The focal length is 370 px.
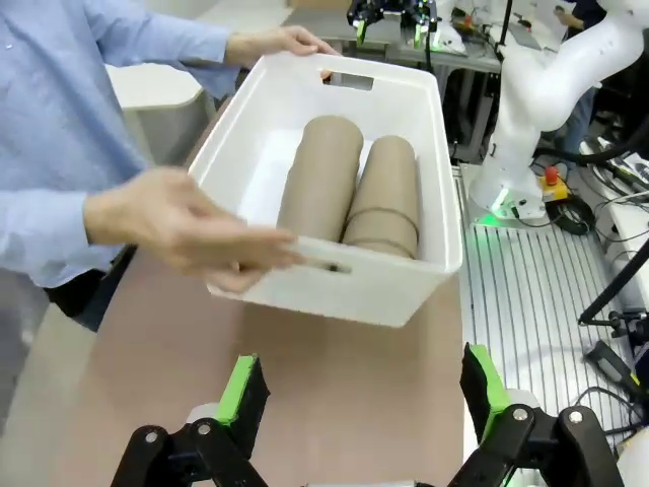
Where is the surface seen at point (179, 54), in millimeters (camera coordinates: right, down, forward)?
(-236, -319, 509)

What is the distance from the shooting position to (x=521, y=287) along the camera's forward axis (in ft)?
2.502

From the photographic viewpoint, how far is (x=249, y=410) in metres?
0.115

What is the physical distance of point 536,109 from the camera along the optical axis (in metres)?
0.613

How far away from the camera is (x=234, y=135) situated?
43.1 cm

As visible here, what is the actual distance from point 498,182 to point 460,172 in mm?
174

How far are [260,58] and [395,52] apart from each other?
1.500 m

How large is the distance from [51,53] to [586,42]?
933 millimetres

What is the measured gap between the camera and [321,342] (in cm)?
54.1

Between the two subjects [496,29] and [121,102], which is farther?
[496,29]

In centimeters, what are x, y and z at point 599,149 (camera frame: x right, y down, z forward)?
(90.0, -32.9, 93.3)

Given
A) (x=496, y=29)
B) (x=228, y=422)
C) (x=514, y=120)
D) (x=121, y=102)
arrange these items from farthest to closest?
(x=496, y=29) > (x=121, y=102) > (x=514, y=120) > (x=228, y=422)

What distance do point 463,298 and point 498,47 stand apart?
5.718ft

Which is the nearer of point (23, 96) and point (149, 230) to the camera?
point (149, 230)

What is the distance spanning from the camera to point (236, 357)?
524mm

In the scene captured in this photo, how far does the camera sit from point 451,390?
49.0cm

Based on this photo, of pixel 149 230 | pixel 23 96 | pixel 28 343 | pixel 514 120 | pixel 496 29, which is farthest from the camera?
pixel 496 29

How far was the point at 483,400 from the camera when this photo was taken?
0.348 feet

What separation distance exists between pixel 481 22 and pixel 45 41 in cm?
253.7

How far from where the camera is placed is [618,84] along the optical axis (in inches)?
72.44

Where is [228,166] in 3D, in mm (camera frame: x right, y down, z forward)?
(-115, -100, 424)

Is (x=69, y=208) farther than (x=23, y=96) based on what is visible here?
No

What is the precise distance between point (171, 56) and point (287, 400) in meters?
0.567
